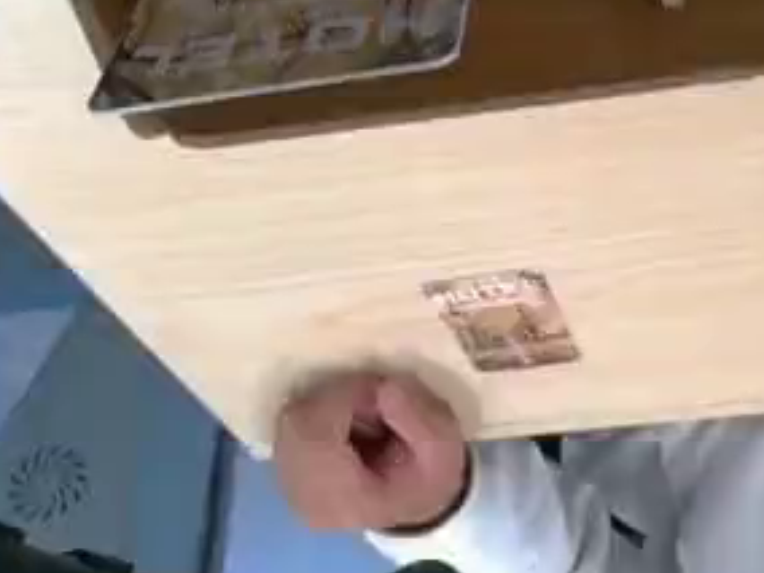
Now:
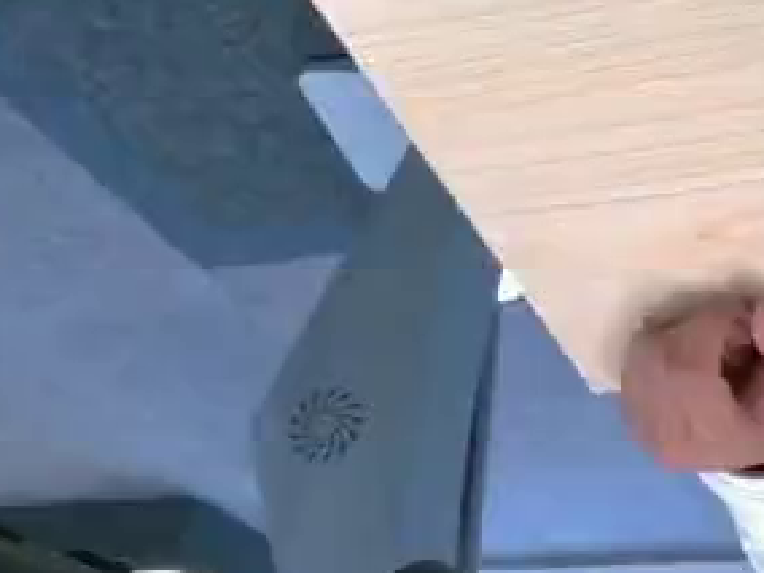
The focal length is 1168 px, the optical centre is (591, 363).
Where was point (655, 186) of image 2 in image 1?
[275, 280]
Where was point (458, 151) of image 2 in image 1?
[90, 246]
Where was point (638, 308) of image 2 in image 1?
[283, 385]
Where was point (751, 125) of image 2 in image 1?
[347, 231]
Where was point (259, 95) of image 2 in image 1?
out of view
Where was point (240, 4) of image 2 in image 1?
out of view
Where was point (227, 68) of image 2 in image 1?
out of view
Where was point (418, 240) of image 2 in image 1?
hidden
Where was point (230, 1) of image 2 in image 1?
out of view
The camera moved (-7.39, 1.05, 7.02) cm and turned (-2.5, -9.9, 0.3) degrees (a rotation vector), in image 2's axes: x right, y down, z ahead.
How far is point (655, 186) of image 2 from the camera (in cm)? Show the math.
Same point in image 1: (275, 280)
Lens distortion: small
Corrected for the turn = (275, 280) rotated by (2.5, 9.9, -0.3) degrees = (483, 233)
Parallax in x = 483 − 655 = -172 px
Pixels from centre = 483 − 591 = -108 px
Depth = (focal length × move right − pixels from centre × move ahead) ÷ parallax = (1168 × (-7.39) − (-108) × 7.02) ÷ (-172) = (-8631.52 − (-758.16)) ÷ (-172) = -7873.36 ÷ (-172) = 45.8 cm
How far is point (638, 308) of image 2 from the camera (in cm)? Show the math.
Same point in image 1: (283, 385)
Lens distortion: small
Corrected for the turn = (283, 385) rotated by (2.5, 9.9, -0.3) degrees = (491, 335)
Parallax in x = 491 − 638 = -147 px
Pixels from centre = 491 − 591 = -100 px
Depth = (focal length × move right − pixels from centre × move ahead) ÷ parallax = (1168 × (-7.39) − (-100) × 7.02) ÷ (-147) = (-8631.52 − (-702)) ÷ (-147) = -7929.52 ÷ (-147) = 53.9 cm
